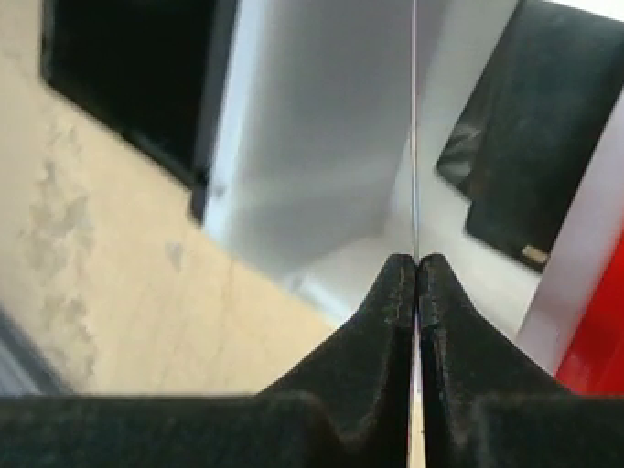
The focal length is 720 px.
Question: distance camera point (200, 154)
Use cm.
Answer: 22.6

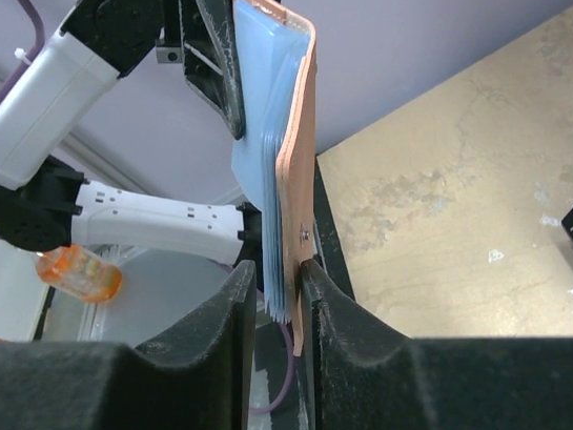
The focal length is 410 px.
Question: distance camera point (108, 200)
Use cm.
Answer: 46.7

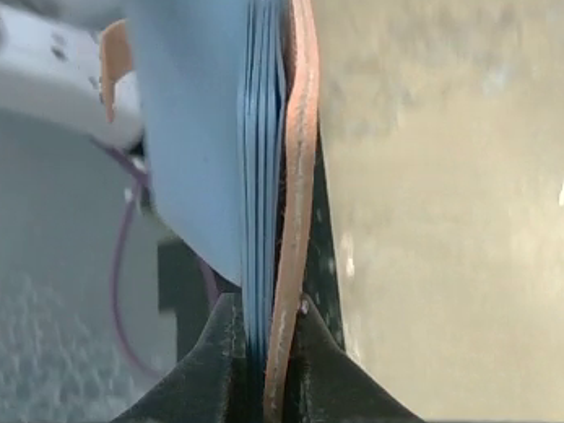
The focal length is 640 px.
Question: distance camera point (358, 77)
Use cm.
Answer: 55.9

